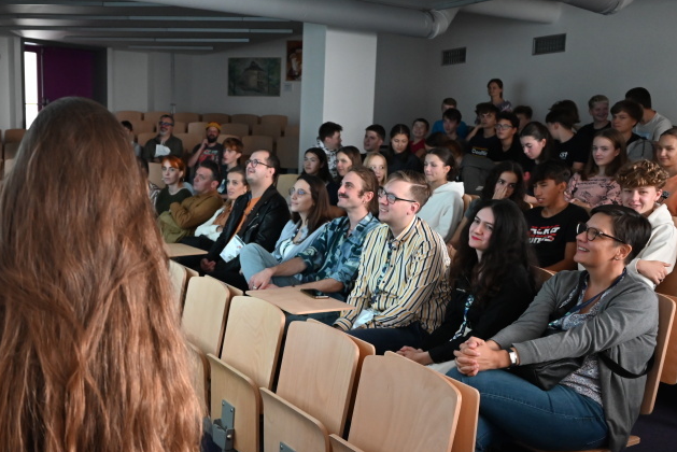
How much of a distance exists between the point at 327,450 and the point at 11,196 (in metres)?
1.40

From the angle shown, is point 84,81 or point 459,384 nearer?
point 459,384

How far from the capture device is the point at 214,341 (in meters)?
2.93

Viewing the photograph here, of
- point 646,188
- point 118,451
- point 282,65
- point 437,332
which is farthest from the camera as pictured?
point 282,65

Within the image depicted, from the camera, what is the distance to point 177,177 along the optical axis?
5850 mm

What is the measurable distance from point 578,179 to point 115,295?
16.0 feet

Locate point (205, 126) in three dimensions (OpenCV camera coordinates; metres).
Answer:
(-2.22, -1.65, 11.61)

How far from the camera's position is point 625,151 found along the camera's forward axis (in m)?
5.67

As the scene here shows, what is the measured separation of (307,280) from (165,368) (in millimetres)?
3105

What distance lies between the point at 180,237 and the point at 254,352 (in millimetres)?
3073

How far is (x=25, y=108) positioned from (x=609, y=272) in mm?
13438

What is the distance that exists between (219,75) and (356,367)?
12.9m

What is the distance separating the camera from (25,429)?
2.89ft

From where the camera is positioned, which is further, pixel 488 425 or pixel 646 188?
pixel 646 188

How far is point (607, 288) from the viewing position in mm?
2635

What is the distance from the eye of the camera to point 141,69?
1486cm

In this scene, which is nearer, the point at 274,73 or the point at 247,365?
the point at 247,365

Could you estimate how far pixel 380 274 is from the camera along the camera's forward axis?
336 cm

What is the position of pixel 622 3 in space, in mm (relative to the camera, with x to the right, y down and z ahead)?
(2638, -2071, 7030)

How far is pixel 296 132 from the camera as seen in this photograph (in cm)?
1239

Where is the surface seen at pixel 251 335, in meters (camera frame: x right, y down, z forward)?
(-0.33, 0.42, 2.65)

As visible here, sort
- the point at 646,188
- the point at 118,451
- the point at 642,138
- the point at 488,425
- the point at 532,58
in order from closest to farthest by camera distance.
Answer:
1. the point at 118,451
2. the point at 488,425
3. the point at 646,188
4. the point at 642,138
5. the point at 532,58

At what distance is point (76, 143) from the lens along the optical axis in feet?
3.01
